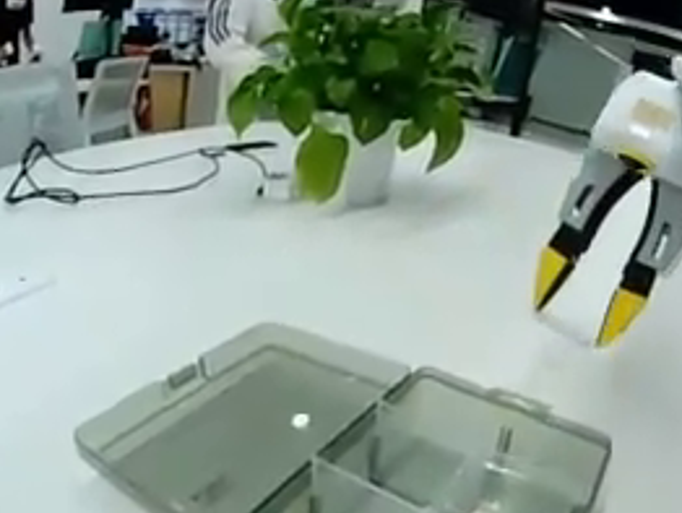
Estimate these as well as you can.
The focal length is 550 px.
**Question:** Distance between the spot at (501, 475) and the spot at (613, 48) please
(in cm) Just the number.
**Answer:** 560.8

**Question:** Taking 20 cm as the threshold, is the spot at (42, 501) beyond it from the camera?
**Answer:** Yes.

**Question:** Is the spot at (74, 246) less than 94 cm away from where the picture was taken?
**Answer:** Yes.

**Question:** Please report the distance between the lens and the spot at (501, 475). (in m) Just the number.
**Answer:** 0.278

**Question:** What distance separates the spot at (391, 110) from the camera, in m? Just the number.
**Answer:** 0.697

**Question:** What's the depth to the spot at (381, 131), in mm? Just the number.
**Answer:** 715

